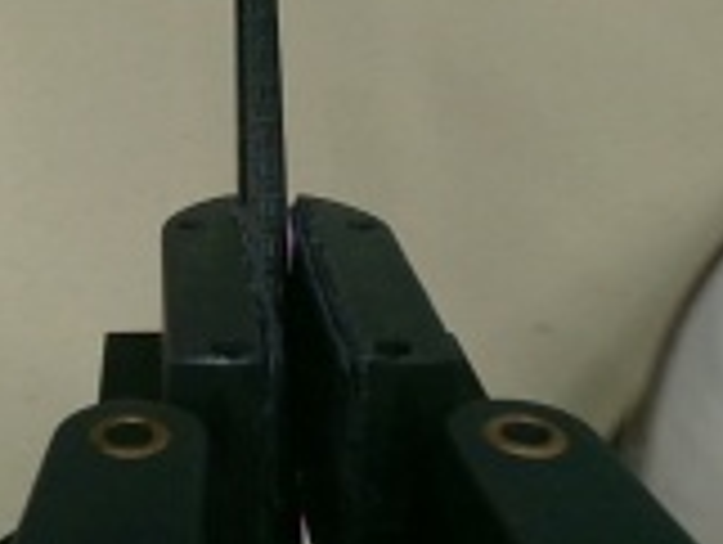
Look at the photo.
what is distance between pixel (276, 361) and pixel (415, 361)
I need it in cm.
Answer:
about 1.4 cm
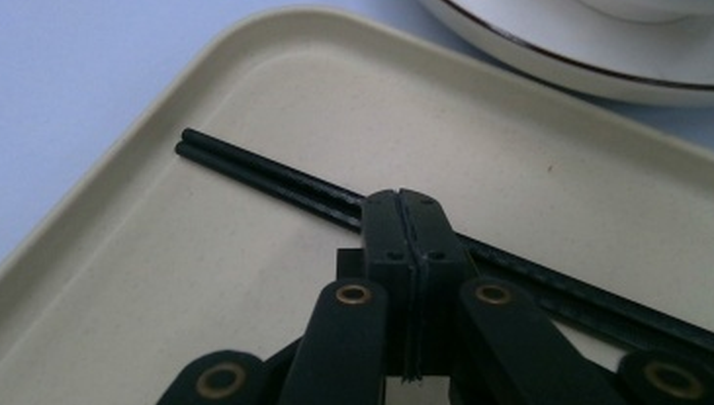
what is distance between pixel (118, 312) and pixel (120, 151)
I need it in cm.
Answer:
about 4.3 cm
